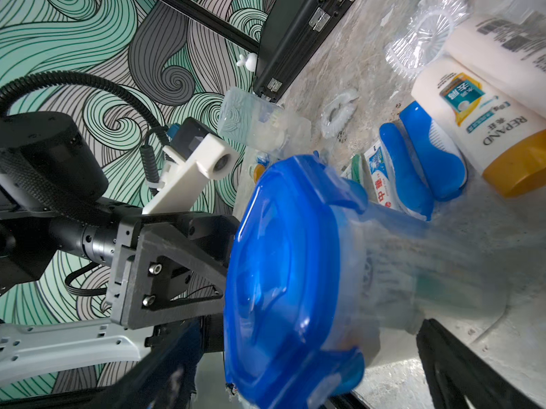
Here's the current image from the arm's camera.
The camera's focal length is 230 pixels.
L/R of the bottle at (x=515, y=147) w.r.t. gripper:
right
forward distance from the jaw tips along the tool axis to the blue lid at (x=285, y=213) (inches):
0.2
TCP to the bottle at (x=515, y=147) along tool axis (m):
0.074
